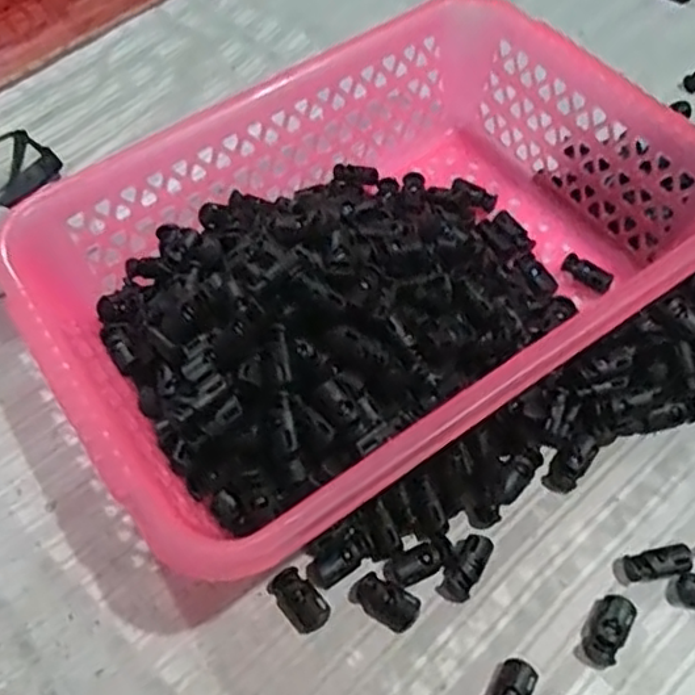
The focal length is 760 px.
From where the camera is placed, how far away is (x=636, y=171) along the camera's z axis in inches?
14.94

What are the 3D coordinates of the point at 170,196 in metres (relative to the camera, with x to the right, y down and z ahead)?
(-0.091, -0.078, 0.393)

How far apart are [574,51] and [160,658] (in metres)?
0.350

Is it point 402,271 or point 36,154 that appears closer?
point 402,271

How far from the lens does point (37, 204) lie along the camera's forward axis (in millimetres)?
364

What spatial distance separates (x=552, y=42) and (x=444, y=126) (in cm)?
8.1

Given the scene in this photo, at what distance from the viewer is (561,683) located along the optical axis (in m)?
0.301

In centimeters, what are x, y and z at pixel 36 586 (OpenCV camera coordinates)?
(-13.7, 10.5, 33.7)

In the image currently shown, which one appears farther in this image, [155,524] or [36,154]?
[36,154]

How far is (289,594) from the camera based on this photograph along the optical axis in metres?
0.318

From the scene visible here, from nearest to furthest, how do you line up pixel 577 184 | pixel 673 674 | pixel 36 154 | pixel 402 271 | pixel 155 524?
pixel 155 524 → pixel 673 674 → pixel 402 271 → pixel 577 184 → pixel 36 154

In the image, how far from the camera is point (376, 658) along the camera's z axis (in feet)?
1.023

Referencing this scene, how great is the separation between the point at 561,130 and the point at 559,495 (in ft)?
0.638

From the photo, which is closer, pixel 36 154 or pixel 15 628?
pixel 15 628

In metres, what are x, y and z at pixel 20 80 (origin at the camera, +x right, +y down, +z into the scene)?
(-0.233, -0.190, 0.546)

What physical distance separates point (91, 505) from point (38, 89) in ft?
1.059

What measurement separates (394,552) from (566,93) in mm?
248

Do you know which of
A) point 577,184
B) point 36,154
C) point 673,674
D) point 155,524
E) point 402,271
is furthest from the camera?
point 36,154

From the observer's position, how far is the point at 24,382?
0.397 m

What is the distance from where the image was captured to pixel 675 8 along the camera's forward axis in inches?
20.94

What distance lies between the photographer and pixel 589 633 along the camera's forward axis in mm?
308

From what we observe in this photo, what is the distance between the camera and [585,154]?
1.307ft

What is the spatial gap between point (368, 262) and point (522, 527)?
5.31 inches
